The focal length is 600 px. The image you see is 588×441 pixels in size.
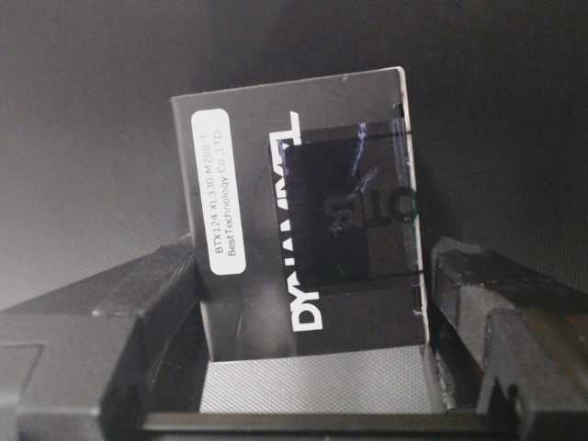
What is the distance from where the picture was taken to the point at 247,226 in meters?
0.128

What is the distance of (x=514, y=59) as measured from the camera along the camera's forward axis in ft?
0.549

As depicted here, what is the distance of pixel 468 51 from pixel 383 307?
3.27 inches

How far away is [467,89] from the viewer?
0.557 ft

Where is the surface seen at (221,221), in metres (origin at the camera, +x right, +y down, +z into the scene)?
(-0.015, -0.002, 0.128)

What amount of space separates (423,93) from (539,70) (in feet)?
0.107

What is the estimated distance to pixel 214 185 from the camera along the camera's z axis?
4.98 inches

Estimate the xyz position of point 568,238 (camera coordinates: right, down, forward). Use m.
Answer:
(0.080, 0.003, 0.173)

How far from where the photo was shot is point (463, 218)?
174 mm

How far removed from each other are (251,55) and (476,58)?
6.5 centimetres

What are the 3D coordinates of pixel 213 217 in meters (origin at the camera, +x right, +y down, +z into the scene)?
(-0.016, -0.003, 0.128)

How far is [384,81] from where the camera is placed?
0.401ft

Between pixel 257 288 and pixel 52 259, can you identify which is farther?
pixel 52 259

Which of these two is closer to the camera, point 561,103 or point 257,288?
point 257,288

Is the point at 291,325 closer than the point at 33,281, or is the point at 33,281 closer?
the point at 291,325

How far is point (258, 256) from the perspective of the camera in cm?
12.8

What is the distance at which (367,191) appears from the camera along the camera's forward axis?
0.126 meters

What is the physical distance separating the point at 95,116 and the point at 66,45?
23 mm

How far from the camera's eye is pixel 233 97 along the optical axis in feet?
0.403

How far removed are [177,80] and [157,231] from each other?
0.154ft

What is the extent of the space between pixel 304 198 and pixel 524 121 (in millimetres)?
80
